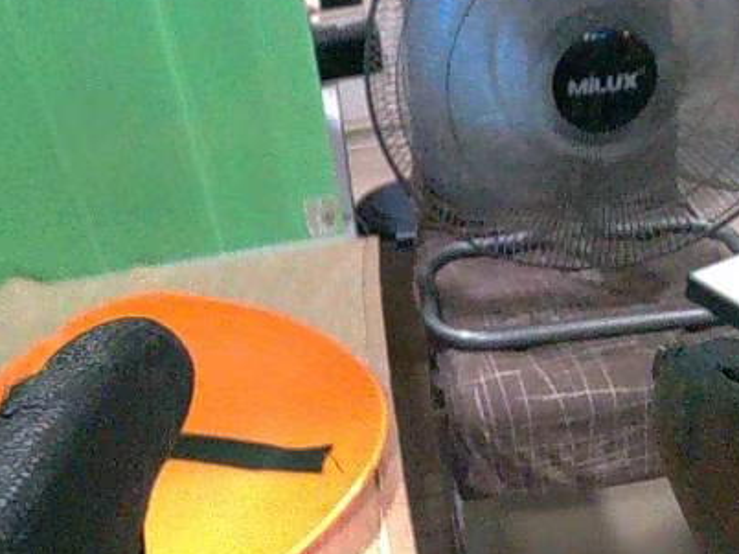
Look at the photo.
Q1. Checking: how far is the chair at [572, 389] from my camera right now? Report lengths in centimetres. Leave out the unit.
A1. 76.6

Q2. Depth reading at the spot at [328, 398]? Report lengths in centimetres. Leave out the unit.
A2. 35.6

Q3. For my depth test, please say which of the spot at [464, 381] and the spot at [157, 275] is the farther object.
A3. spot at [464, 381]

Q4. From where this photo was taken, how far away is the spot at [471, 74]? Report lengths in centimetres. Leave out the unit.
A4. 72.8

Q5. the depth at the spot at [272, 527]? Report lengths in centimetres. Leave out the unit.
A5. 30.0

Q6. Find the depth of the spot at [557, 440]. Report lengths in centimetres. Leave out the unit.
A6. 76.5

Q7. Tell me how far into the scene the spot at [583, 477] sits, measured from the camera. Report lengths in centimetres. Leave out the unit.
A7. 78.4

